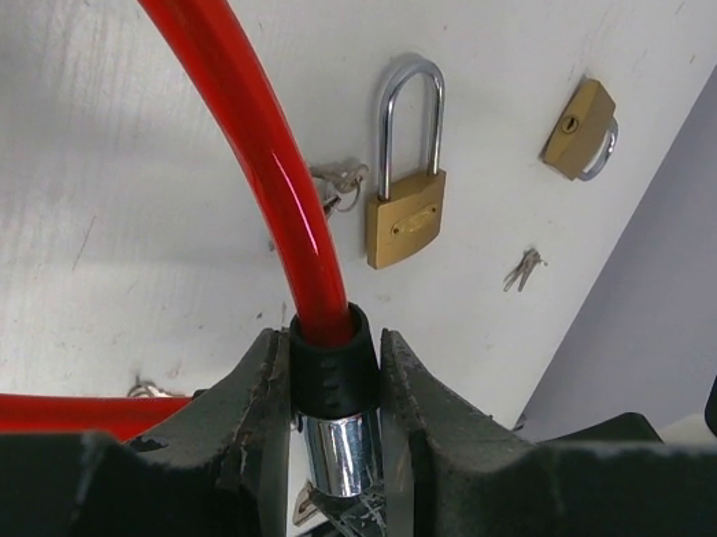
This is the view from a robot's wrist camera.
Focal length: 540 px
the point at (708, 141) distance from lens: 60.9 centimeters
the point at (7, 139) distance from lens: 17.0 centimeters
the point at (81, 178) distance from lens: 19.2 centimeters
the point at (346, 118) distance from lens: 26.4 centimeters
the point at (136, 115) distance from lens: 19.4 centimeters
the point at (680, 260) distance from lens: 63.2 centimeters
